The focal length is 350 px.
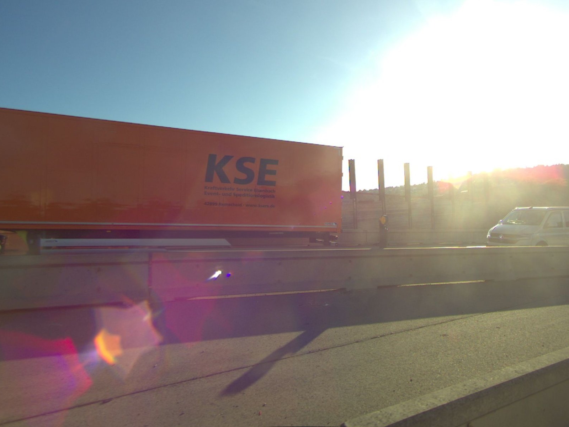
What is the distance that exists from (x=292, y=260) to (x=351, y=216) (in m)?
6.84

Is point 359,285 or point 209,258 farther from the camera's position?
point 359,285

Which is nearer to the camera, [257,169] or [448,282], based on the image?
[448,282]

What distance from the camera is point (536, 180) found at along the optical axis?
39993 millimetres

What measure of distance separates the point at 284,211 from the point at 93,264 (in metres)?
7.26

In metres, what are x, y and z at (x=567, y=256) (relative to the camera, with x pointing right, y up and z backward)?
(7.72, -1.12, -9.07)

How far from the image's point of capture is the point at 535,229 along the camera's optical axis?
1227cm

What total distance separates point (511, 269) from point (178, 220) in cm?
959

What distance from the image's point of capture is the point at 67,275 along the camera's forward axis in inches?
224

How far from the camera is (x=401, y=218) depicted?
96.7ft

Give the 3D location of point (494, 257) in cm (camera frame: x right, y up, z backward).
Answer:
(520, -105, -833)

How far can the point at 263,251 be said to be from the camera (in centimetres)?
657

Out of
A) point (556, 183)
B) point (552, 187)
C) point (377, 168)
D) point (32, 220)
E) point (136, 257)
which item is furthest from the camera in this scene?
point (556, 183)

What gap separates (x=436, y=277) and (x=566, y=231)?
28.4ft

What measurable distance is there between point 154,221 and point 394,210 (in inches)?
885

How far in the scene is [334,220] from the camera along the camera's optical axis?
1291 cm

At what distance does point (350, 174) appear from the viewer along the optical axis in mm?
13171

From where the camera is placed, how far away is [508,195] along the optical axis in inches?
1342

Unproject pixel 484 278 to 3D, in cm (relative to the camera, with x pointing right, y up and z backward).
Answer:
(485, -152, -818)

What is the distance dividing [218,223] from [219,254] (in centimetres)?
533

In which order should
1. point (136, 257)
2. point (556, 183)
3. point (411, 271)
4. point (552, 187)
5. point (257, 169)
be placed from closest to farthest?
point (136, 257), point (411, 271), point (257, 169), point (552, 187), point (556, 183)

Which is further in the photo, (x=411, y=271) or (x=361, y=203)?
(x=361, y=203)

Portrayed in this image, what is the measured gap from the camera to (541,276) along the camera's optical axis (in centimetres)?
852
